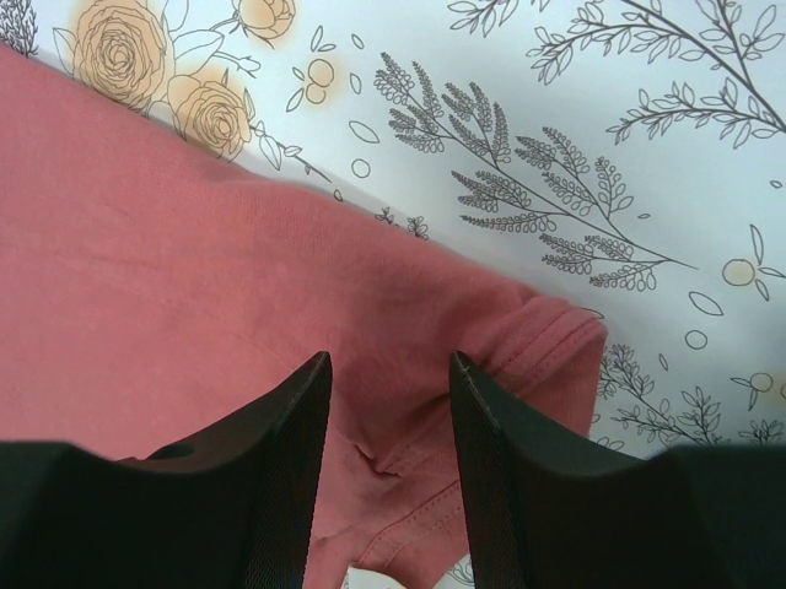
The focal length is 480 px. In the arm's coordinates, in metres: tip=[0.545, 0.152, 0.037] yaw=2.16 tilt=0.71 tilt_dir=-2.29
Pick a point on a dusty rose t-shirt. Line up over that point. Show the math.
Dusty rose t-shirt: pixel (173, 281)
Spot straight below the gripper: (394, 354)
Gap right in the picture ≈ -0.081 m
Gap up in the picture ≈ 0.021 m
Picture right, in the arm's axes = (cos(yaw), sin(yaw)) = (cos(2.16), sin(2.16)) = (-0.556, 0.831)
Picture up, in the arm's axes = (-sin(yaw), cos(yaw)) = (-0.831, -0.556)
Move = gap right · picture right + gap up · picture up = -0.081 · (-0.556, 0.831) + 0.021 · (-0.831, -0.556) = (0.028, -0.079) m
Target = tip + move = (0.545, 0.152) + (0.028, -0.079) = (0.573, 0.073) m
Length of the move = √(0.028² + (-0.079)²) = 0.084 m
Lined up already (within 0.02 m)? 0.084 ≥ 0.02, so no
